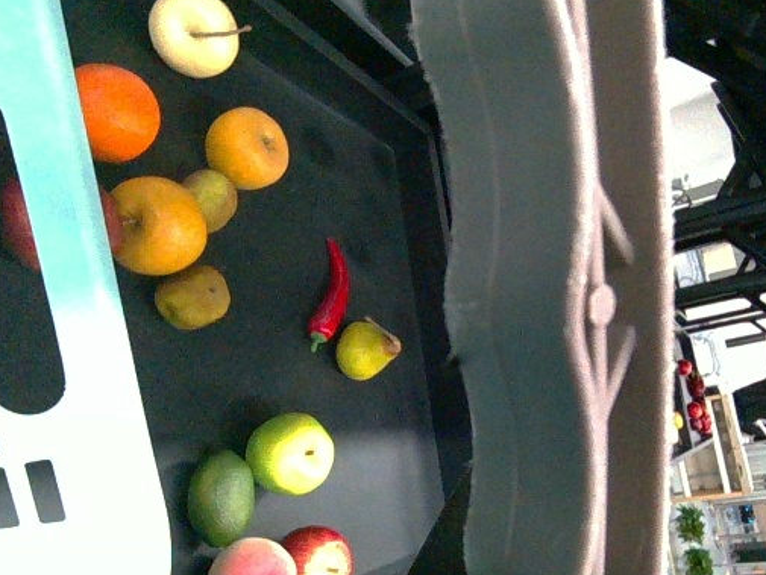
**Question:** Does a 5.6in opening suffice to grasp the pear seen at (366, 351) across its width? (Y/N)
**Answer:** Y

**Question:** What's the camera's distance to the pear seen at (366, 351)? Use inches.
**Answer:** I'd estimate 29.2in.

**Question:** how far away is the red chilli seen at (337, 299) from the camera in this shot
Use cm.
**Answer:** I'd say 75.0cm.

